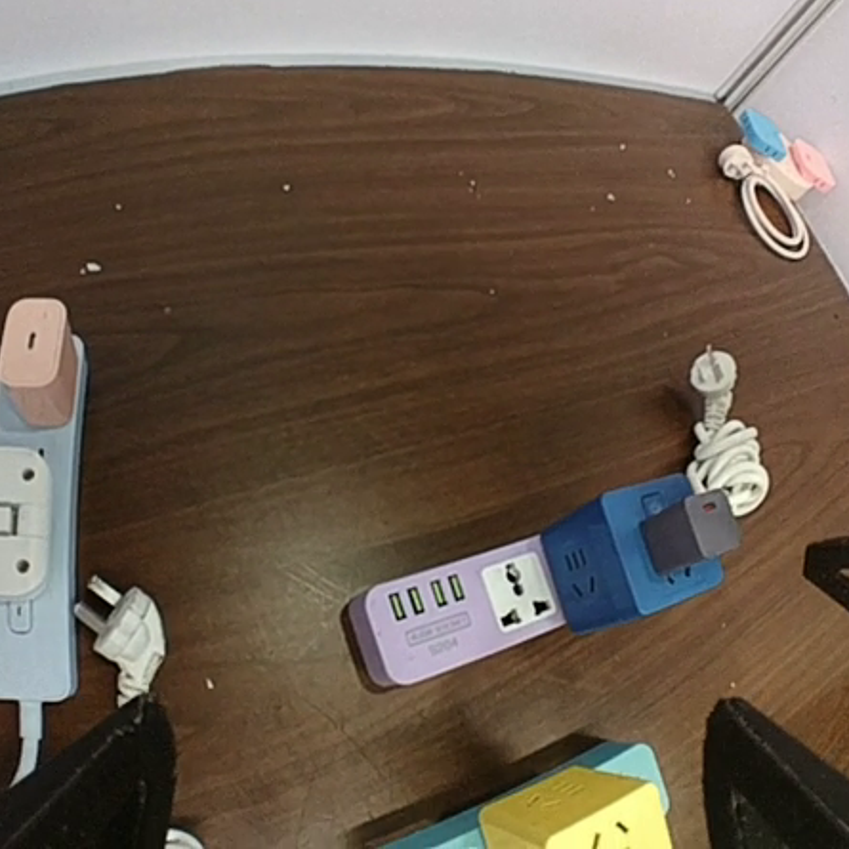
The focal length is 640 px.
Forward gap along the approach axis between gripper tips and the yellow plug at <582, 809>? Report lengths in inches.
3
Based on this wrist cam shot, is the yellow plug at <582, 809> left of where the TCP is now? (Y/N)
N
